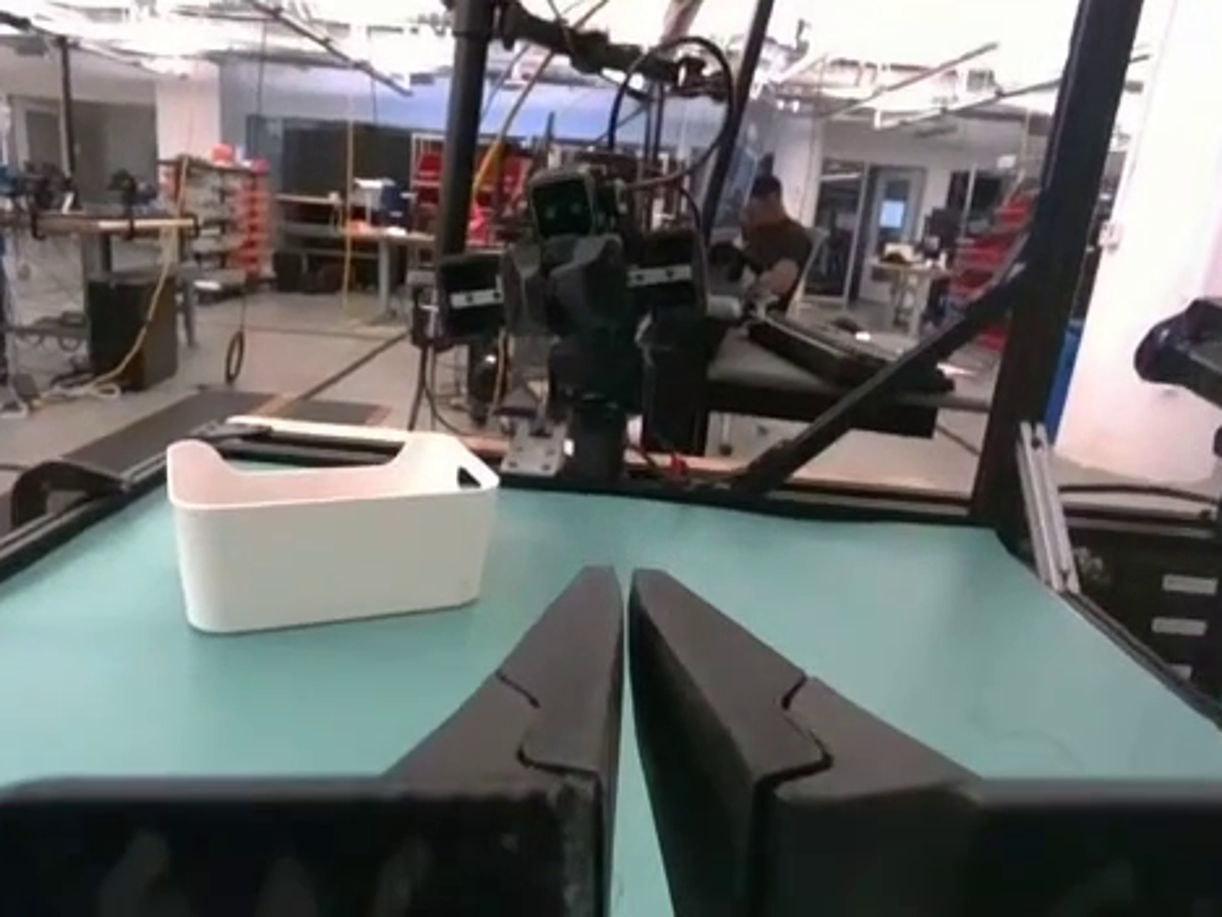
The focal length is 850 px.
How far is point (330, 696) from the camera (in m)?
0.392
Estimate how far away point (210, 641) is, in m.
0.427
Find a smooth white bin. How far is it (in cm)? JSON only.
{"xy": [314, 547], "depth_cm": 45.5}
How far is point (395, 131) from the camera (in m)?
4.241
